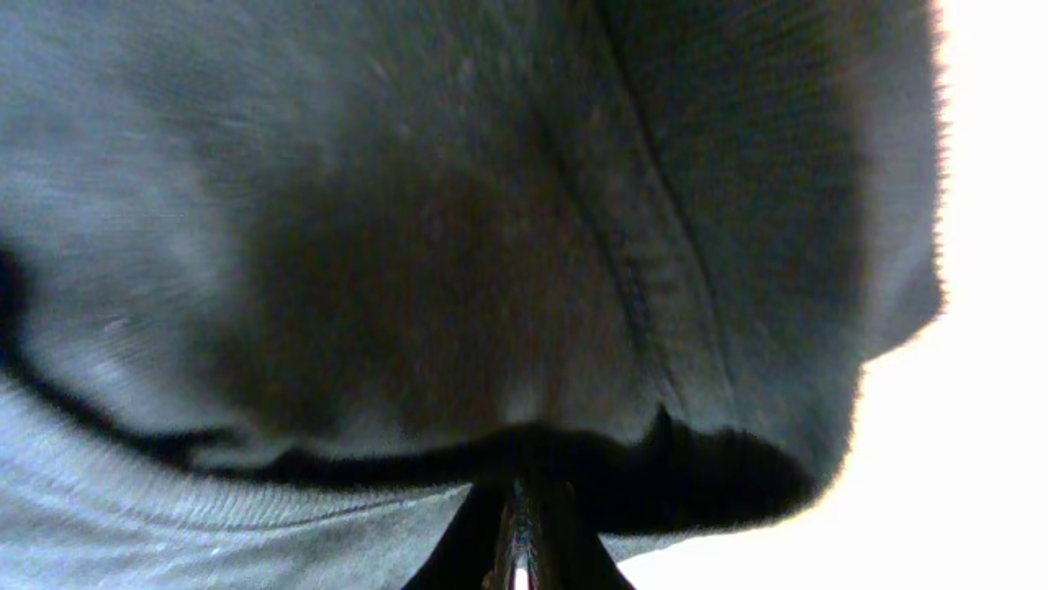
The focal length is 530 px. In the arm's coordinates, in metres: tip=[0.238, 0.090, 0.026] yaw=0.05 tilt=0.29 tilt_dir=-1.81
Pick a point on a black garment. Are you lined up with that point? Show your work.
Black garment: at (726, 120)
Going straight down, the gripper lands at: (529, 379)
Offset right in the image: about 0.031 m
Offset up in the image: about 0.053 m
Image right, in the arm's axes = (cos(yaw), sin(yaw)) = (cos(0.05), sin(0.05)) = (0.999, 0.050)
Image up, in the arm's axes = (-sin(yaw), cos(yaw)) = (-0.050, 0.999)
Move = offset right * image right + offset up * image up = 0.031 * (0.999, 0.050) + 0.053 * (-0.050, 0.999) = (0.028, 0.054) m
Goal = tip + move = (0.238, 0.090) + (0.028, 0.054) = (0.266, 0.144) m
Length of the move = sqrt(0.028^2 + 0.054^2) = 0.061 m
Lined up (within 0.02 m)? 0.061 >= 0.02, so no
